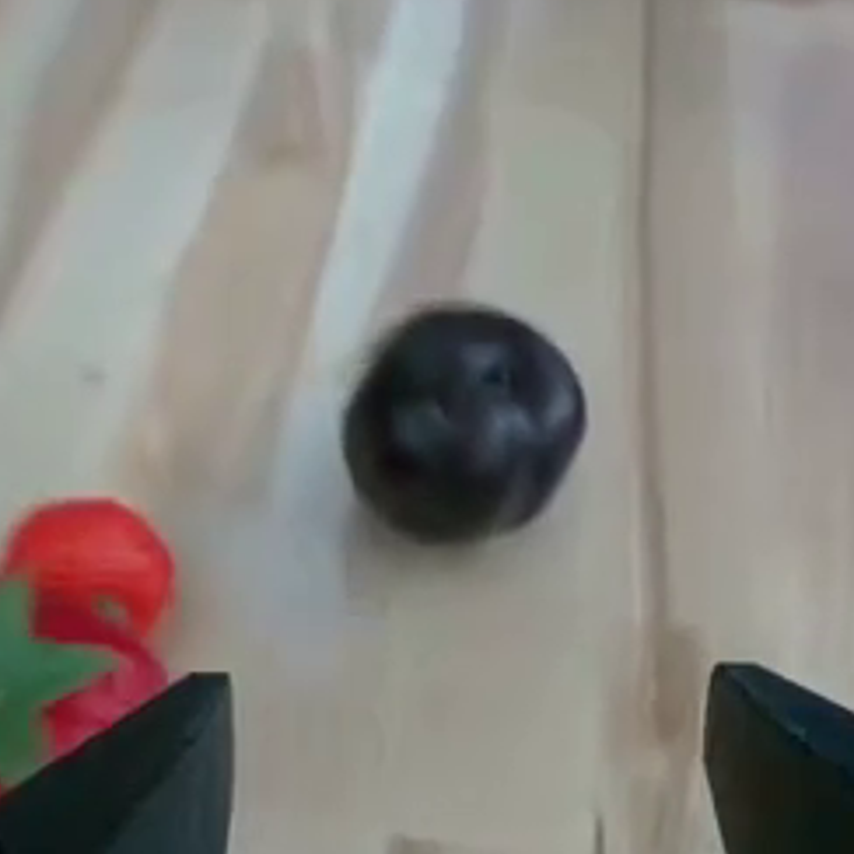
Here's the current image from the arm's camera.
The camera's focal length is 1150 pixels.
Input: Of the two ends of the x-interval covering the dark plum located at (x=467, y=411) and the tomato located at (x=85, y=547), which, right or left, is set by the tomato located at (x=85, y=547)?
Output: left
Input: If the tomato located at (x=85, y=547) slid sideways at a constant speed, which way, left or right, would get it out of the photo later?
Output: right
